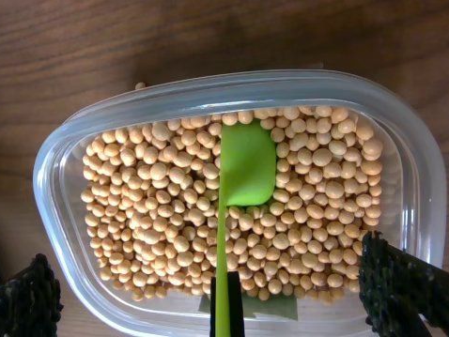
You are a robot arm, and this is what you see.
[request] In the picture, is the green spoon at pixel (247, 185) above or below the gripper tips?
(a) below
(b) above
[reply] (b) above
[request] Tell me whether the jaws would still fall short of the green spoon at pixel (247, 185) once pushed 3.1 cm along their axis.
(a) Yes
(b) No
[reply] (a) Yes
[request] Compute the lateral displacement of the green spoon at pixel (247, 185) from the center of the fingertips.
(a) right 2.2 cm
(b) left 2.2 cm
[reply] (a) right 2.2 cm
